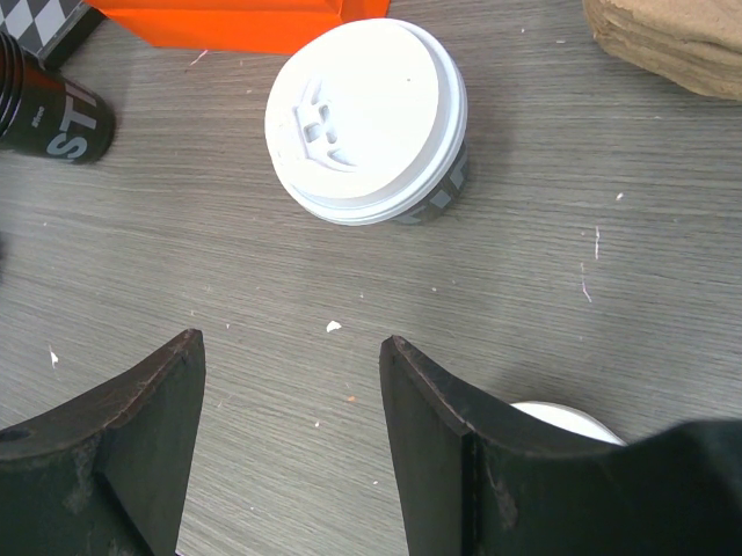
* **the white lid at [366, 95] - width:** 85mm
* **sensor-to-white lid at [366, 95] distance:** 208mm
